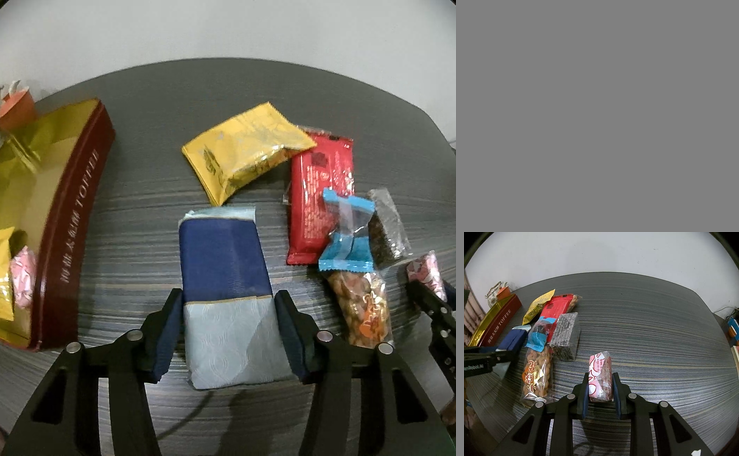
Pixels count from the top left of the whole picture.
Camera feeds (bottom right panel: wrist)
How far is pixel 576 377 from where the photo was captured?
0.424 ft

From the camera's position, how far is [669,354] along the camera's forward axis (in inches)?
5.40

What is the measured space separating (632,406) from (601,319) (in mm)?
149

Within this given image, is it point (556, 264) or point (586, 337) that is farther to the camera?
point (556, 264)

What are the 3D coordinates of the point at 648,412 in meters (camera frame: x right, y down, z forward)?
(0.032, 0.043, 0.056)

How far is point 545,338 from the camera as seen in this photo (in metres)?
0.134

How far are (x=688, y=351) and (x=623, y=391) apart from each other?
0.479 feet

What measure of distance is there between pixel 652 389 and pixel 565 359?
0.122 metres

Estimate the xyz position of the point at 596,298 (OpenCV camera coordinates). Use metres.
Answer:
(-0.008, -0.112, 0.225)

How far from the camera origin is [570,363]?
0.459 feet

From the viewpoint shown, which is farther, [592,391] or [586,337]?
[586,337]

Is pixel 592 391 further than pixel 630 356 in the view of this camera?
No

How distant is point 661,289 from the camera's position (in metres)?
0.260

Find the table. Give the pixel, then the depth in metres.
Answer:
[653,318], 0.182 metres

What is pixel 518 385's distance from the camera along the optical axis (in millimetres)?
122

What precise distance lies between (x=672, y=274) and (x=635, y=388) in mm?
461

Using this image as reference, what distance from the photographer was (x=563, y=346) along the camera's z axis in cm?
11.7

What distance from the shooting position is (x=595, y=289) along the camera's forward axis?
0.836ft
